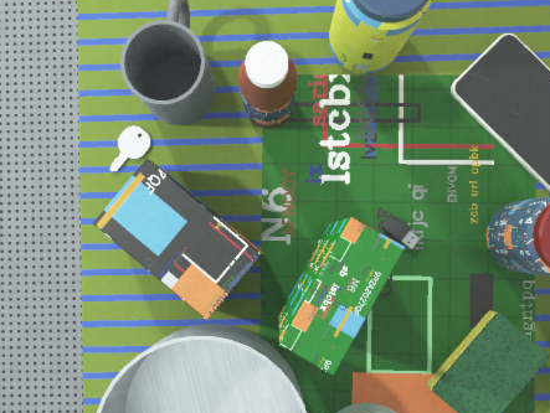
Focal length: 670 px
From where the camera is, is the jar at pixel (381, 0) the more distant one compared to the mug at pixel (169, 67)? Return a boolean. false
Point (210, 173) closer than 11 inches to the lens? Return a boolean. false
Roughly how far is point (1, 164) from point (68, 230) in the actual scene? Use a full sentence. The 3D distance between point (1, 164) and point (68, 230) comes to 7.1 inches.
